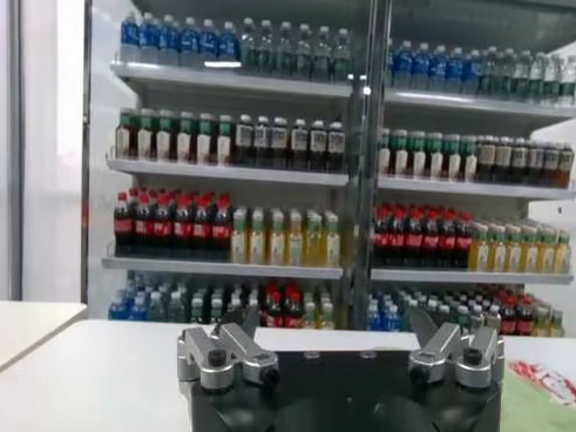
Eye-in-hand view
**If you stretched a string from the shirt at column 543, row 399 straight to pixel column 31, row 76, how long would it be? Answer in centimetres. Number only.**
258

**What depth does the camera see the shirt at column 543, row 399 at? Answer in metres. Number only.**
0.48

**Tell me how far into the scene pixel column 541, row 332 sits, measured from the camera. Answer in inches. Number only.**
61

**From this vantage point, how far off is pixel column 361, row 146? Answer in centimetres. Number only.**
139

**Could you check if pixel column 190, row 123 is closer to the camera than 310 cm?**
Yes.

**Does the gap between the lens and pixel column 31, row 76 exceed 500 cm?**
No.

